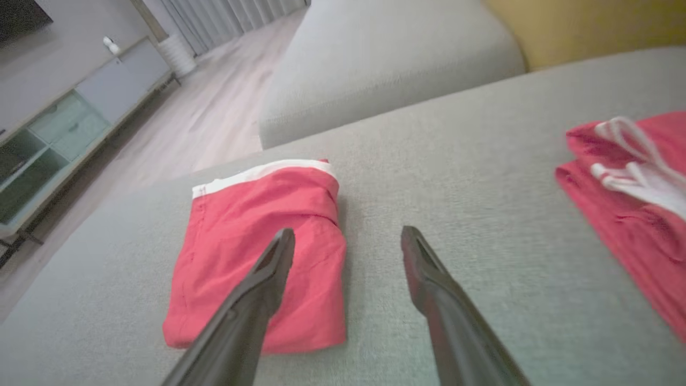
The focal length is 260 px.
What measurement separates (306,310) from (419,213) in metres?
0.121

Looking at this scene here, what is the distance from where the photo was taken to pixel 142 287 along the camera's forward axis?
300 millimetres

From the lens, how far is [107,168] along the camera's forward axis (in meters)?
1.908

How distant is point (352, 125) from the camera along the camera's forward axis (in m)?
0.370

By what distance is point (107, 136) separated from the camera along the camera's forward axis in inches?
77.90

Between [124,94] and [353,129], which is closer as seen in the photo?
[353,129]

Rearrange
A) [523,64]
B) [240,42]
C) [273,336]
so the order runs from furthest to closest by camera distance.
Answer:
[240,42] → [523,64] → [273,336]

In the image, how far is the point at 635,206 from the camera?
162 mm

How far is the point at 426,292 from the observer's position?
0.081m

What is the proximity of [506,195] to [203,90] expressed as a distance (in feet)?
8.709

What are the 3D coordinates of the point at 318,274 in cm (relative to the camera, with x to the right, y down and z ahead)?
(-1.8, 4.3, 18.9)

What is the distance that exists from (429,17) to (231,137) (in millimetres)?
1170

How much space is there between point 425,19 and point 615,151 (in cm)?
55.3

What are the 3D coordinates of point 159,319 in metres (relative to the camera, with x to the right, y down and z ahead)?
(-0.183, 0.105, 0.258)

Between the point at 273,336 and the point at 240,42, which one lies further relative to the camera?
the point at 240,42

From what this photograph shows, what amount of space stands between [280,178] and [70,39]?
10.400 feet

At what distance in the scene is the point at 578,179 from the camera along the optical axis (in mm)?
189

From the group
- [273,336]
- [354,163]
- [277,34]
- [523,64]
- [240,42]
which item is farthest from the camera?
[240,42]

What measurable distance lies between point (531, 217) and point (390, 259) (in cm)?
10.8

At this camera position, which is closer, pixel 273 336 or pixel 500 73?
pixel 273 336

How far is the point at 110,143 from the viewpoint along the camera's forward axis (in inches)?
89.25

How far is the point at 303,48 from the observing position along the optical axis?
0.726m

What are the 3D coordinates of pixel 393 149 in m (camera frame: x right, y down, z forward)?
(0.056, -0.072, 0.295)
